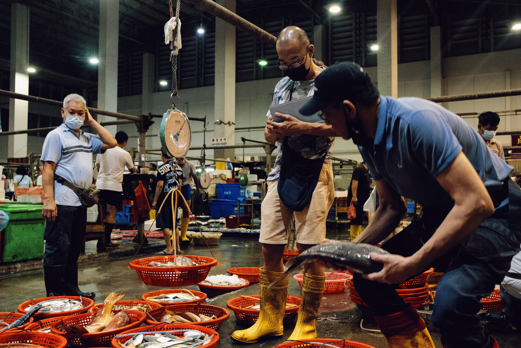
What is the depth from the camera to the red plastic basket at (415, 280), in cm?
302.1
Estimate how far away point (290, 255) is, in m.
4.63
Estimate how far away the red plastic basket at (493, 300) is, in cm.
292.6
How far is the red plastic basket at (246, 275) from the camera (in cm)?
418.0
